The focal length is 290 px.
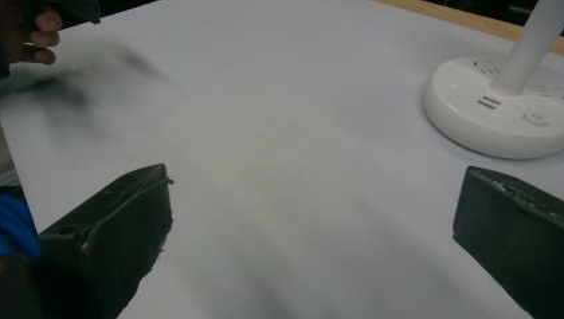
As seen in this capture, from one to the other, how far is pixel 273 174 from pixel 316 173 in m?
0.034

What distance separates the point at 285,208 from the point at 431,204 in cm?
10.5

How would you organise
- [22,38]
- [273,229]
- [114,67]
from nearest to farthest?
[273,229], [22,38], [114,67]

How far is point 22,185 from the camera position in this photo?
0.241 m

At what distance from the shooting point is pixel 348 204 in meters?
0.212

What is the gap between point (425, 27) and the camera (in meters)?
0.388

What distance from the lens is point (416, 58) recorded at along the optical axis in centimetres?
33.8

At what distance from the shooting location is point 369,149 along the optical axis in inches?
9.73

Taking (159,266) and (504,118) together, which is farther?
(504,118)

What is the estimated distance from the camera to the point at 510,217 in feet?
0.230

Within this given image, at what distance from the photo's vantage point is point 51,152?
26.6 centimetres

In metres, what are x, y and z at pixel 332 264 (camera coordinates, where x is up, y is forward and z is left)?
(-0.066, 0.184, -0.032)

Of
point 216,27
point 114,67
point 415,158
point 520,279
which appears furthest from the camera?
point 216,27

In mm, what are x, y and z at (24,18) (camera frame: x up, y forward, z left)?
(139, 285, 252)

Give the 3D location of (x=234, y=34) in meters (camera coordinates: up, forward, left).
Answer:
(0.174, 0.404, 0.066)

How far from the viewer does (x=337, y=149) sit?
0.249 m

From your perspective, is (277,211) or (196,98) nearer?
(277,211)

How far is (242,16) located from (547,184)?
41.7 centimetres

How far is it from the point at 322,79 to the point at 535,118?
0.186 m

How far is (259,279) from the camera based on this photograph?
0.180 meters

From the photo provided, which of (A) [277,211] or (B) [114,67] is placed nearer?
(A) [277,211]

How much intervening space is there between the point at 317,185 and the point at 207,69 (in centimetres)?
21.2
